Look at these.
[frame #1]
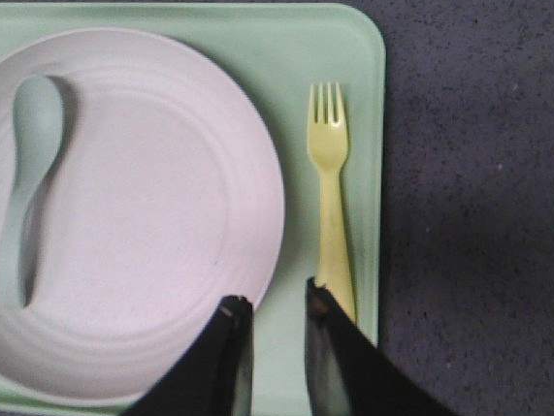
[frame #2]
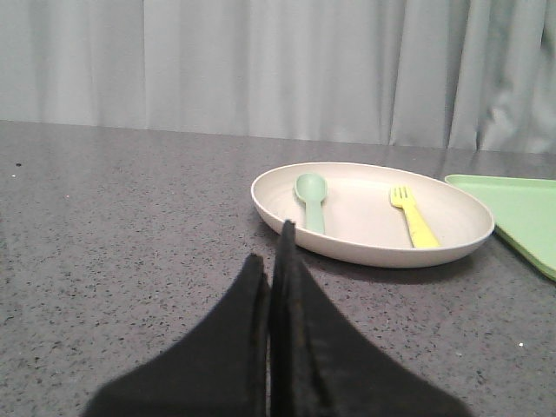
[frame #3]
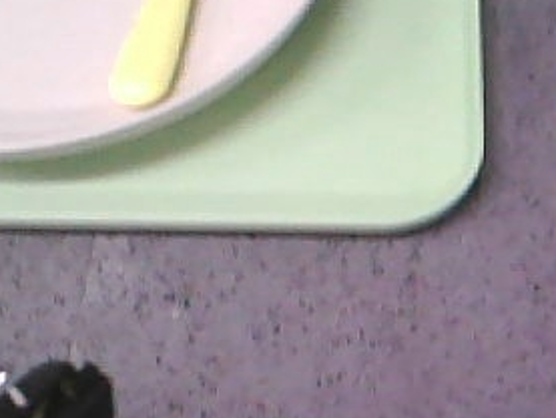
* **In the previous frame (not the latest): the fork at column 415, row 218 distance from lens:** 41.5 cm
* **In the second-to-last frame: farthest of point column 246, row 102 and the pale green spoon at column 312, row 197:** Point column 246, row 102
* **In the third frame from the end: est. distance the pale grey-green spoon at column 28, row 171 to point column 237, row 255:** 14.3 cm
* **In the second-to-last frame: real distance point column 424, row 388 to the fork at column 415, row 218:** 36.8 cm
